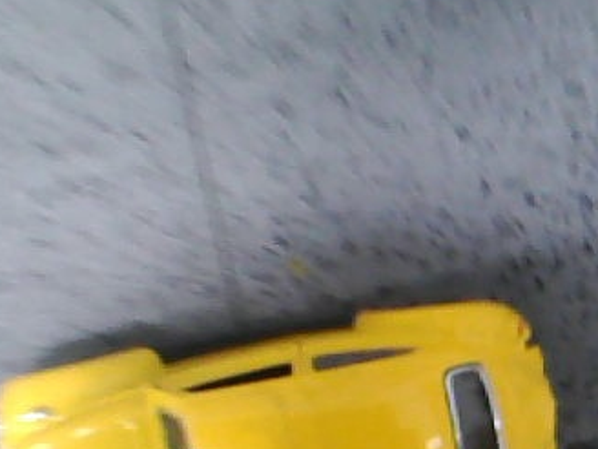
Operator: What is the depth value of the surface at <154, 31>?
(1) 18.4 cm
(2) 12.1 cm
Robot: 1
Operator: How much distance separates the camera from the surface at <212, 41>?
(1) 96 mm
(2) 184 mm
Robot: 2
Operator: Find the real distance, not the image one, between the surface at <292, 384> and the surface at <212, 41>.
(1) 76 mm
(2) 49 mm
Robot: 1
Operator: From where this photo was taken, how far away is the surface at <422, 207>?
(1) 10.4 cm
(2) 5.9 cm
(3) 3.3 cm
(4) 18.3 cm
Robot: 4
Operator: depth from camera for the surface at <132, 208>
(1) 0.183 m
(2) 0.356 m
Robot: 1
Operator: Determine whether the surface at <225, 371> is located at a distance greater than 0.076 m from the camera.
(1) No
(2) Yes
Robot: 2
